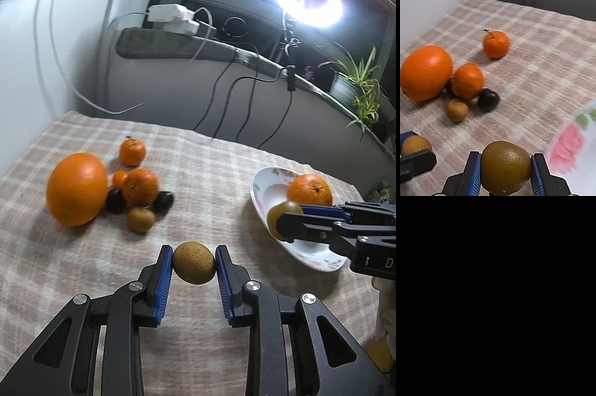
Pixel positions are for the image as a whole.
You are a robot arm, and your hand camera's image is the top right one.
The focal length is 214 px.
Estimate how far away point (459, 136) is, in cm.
24.5
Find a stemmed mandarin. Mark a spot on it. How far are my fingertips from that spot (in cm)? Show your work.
Where the fingertips would meet: at (505, 163), depth ≈ 12.9 cm
Stemmed mandarin: at (495, 43), depth ≈ 28.8 cm
Ahead = object depth − fingertip depth = 28.8 − 12.9 = 15.9 cm
Right of the fingertips ≈ -1.2 cm
Down from the fingertips ≈ -12.1 cm
Total distance = √(ahead² + right² + down²) = √(15.9² + (-1.2)² + (-12.1)²) = 20.0 cm
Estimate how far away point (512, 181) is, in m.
0.112
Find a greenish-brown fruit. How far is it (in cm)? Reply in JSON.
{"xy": [506, 167], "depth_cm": 11.2}
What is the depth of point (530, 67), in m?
0.279
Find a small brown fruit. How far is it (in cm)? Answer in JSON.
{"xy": [457, 110], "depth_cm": 24.4}
